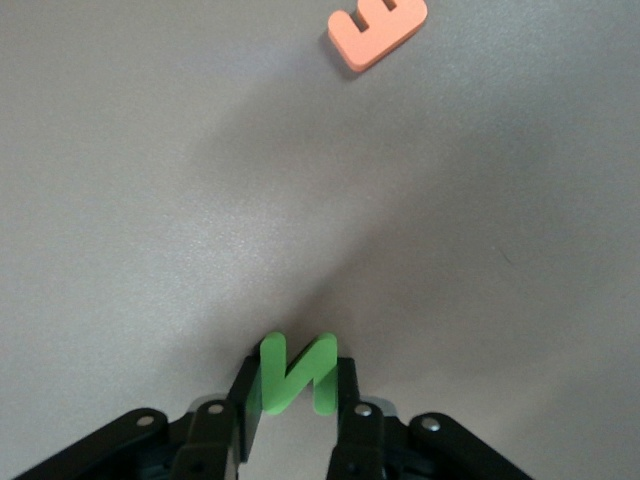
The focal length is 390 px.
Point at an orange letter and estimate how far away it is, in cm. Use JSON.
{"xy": [390, 27], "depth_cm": 13.3}
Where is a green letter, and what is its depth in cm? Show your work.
Pixel: (316, 364)
Opposite edges: (261, 373), (336, 373)
Span in the image = 336 − 261 = 75 px
Actual span ≈ 2.9 cm
Distance = focal length × actual span / span in the image = 390 × 2.9 / 75 = 15.1 cm
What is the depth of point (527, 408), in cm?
15.8
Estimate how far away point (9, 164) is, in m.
0.147
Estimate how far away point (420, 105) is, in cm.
14.3
